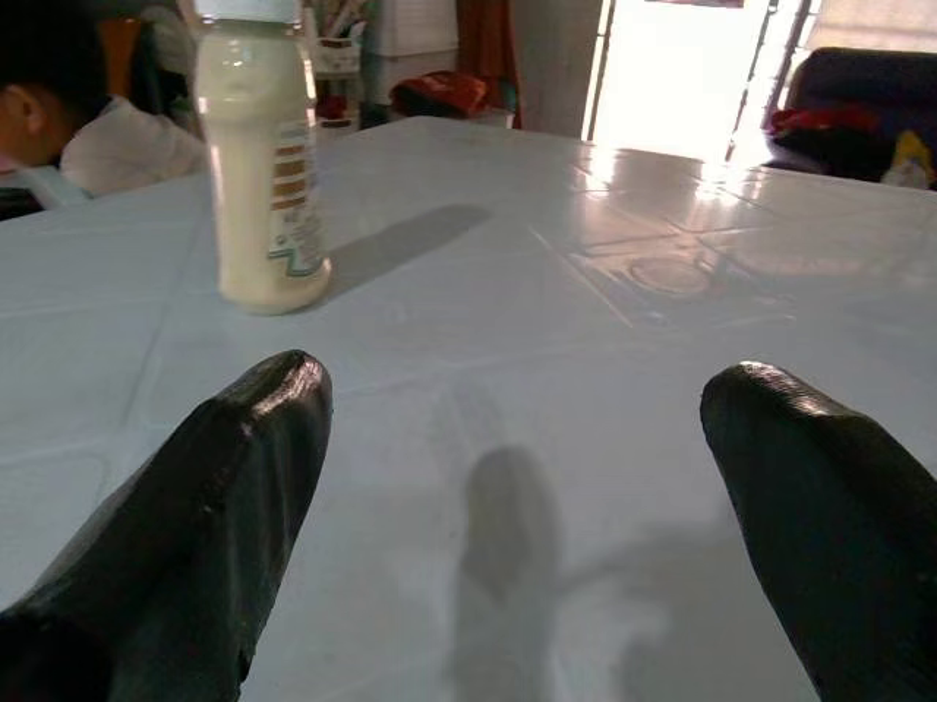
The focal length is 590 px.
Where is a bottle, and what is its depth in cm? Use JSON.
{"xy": [265, 176], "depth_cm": 23.3}
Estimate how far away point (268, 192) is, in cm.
23.6
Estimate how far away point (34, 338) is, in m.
0.238
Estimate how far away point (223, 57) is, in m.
0.214
